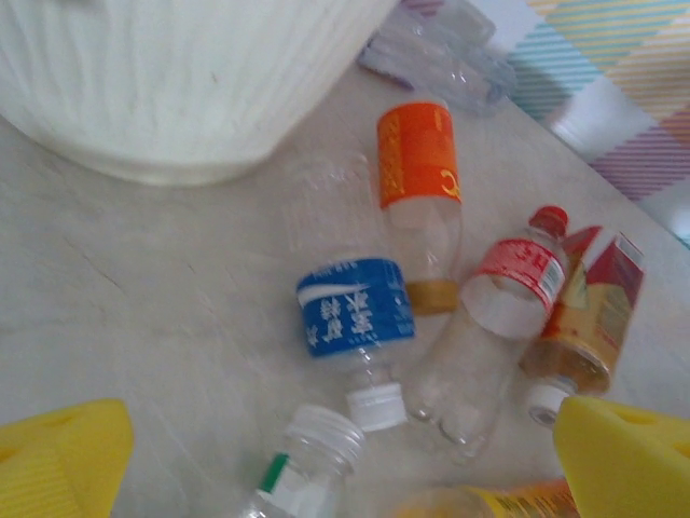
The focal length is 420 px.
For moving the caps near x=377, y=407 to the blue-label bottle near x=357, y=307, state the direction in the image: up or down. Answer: up
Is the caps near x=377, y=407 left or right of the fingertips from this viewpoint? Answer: right
